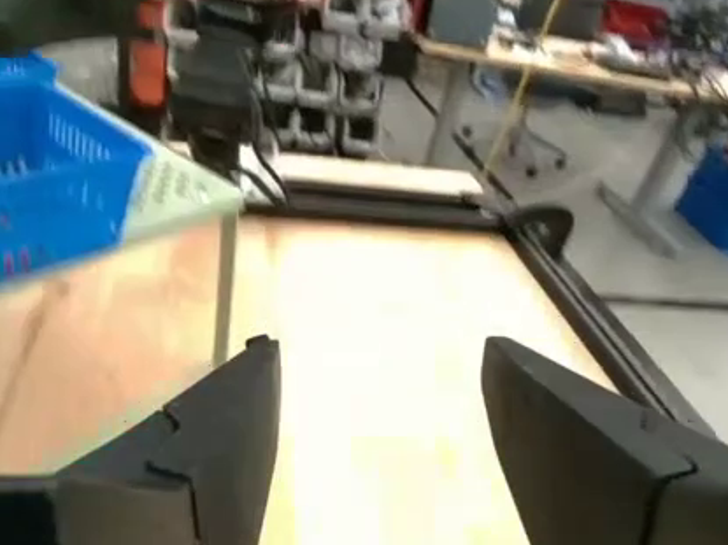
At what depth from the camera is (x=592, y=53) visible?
2.481 meters

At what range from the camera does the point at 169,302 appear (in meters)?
0.483

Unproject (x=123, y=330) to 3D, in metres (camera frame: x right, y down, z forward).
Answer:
(-0.194, 0.047, 0.442)

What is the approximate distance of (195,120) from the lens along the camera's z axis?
0.578 metres

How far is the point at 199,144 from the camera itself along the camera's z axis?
598 mm

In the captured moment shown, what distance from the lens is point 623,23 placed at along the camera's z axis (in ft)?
14.059

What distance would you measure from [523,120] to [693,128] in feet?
3.593

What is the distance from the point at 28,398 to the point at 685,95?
2571mm

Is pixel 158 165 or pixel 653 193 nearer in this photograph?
pixel 158 165

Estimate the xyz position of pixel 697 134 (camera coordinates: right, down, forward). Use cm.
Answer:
(158.6, -66.3, 278.7)

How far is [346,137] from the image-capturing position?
7.671ft

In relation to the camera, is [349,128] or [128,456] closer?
[128,456]

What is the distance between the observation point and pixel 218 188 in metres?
0.356

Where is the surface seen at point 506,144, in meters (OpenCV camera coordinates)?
(0.879, -0.800, 3.583)

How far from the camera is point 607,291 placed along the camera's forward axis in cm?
241.1

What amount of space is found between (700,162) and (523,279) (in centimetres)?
301.8

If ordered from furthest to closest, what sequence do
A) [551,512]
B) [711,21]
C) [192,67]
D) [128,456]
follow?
1. [711,21]
2. [192,67]
3. [551,512]
4. [128,456]

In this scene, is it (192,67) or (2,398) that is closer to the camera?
(2,398)

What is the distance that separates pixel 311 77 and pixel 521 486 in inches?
90.39

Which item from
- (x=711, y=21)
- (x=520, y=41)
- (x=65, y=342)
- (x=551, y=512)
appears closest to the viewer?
(x=551, y=512)

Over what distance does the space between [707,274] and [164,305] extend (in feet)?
9.461

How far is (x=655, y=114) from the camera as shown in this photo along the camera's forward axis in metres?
4.553

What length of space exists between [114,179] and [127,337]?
22.4 cm
